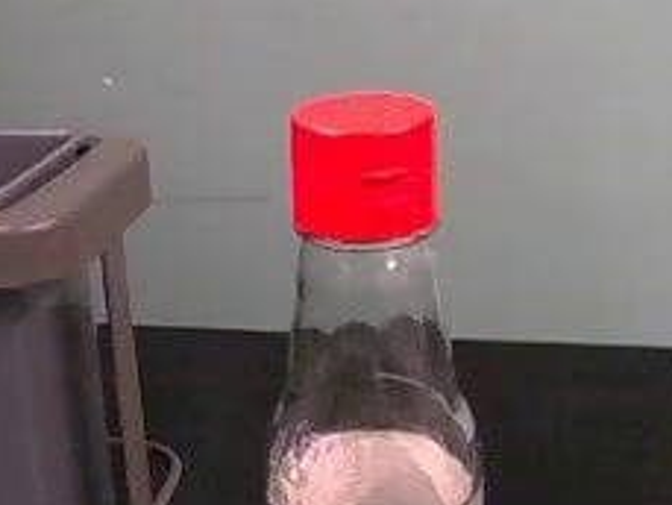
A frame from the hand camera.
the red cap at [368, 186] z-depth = 8.5 inches.
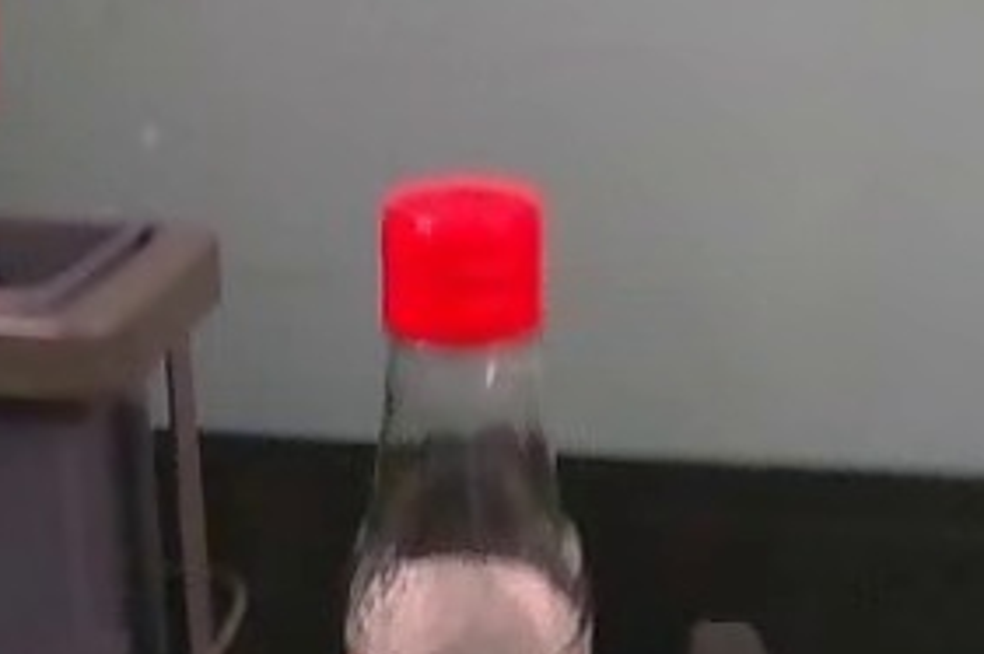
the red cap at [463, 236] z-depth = 9.1 inches.
